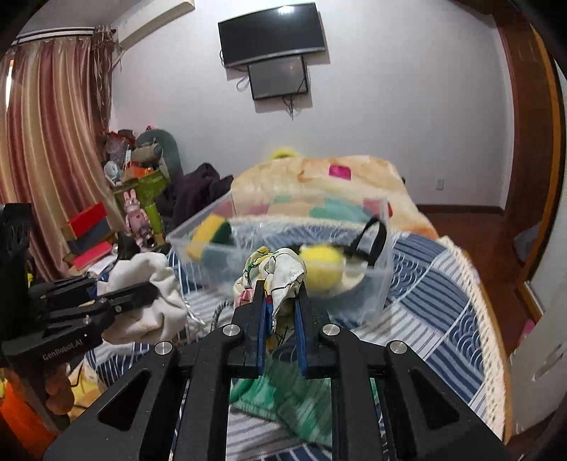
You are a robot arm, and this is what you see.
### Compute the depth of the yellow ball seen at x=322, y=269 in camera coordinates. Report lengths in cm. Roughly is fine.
18 centimeters

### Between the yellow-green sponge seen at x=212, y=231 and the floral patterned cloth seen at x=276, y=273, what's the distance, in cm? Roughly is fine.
18 centimeters

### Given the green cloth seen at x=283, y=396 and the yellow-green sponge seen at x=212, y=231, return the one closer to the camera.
the green cloth

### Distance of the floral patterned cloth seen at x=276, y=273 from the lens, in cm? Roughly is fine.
11 centimeters

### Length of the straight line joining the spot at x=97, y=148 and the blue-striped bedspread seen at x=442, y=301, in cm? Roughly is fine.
238 centimeters

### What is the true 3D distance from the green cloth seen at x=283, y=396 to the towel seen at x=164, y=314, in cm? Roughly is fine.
11 centimeters

